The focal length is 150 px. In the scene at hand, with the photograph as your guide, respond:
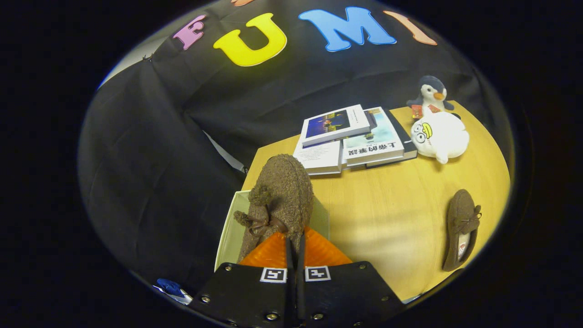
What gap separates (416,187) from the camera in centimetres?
29.2

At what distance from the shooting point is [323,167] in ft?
1.352

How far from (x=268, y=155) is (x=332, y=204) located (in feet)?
1.542

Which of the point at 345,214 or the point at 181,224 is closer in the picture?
the point at 345,214

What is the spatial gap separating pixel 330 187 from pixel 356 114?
29.3 cm

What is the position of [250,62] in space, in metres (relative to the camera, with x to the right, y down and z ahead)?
(-0.205, -0.561, 0.486)

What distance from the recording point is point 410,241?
223mm

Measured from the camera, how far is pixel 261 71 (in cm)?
52.9

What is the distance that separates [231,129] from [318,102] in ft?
1.767

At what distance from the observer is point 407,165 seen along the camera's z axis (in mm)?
341

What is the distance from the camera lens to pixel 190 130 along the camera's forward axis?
75.5cm

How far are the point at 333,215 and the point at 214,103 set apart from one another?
0.852 metres

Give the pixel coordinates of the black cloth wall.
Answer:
[150, 181]

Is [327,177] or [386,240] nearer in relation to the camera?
[386,240]

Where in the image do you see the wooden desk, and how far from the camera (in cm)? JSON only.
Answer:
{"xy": [386, 213], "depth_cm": 30.1}

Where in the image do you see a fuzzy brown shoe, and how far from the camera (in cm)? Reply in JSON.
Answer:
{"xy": [280, 195], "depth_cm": 14.8}

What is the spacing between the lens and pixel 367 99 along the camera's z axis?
0.571 metres

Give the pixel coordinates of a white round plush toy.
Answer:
(439, 136)

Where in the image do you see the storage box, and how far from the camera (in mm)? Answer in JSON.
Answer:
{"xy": [229, 233], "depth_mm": 289}

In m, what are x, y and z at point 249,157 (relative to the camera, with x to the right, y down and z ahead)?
(-0.327, -0.097, 1.019)

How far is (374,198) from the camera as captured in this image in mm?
345

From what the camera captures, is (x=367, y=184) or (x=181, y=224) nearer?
(x=367, y=184)
